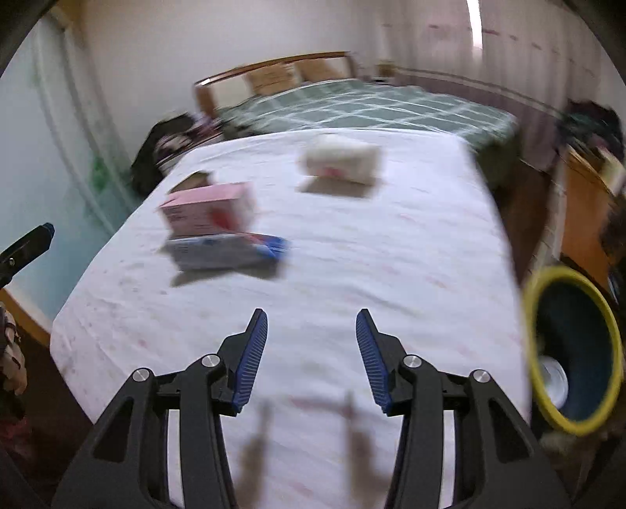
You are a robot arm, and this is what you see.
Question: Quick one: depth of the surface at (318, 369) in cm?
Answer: Roughly 15.1 centimeters from the viewpoint.

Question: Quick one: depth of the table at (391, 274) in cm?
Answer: Roughly 19.5 centimeters from the viewpoint.

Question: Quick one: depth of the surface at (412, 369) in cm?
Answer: Roughly 7.0 centimeters from the viewpoint.

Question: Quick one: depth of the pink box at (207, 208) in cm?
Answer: Roughly 24.7 centimeters from the viewpoint.

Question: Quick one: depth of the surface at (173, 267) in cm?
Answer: Roughly 25.0 centimeters from the viewpoint.

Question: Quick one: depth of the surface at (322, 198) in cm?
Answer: Roughly 29.1 centimeters from the viewpoint.

